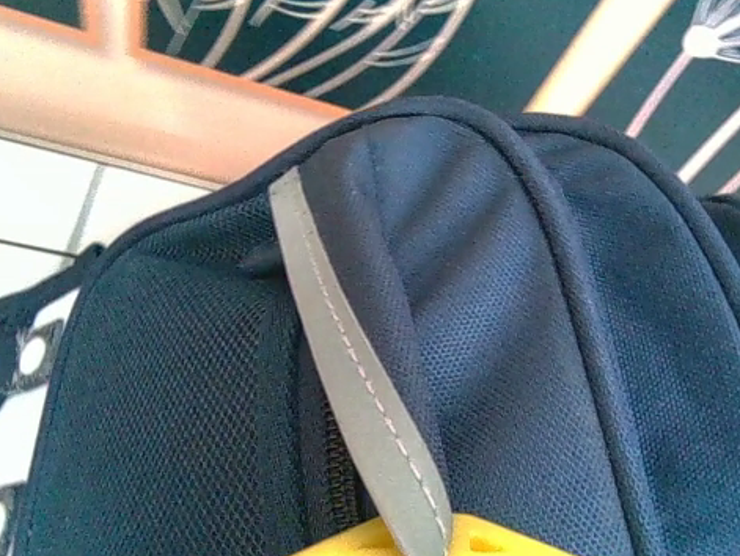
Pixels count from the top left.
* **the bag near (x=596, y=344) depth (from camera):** 11.2 cm
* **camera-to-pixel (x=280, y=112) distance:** 54.6 cm
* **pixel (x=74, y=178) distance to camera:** 55.6 cm
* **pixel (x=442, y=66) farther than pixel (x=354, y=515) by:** 40.9 cm
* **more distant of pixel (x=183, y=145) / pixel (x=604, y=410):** pixel (x=183, y=145)
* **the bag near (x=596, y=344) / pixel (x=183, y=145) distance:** 52.5 cm
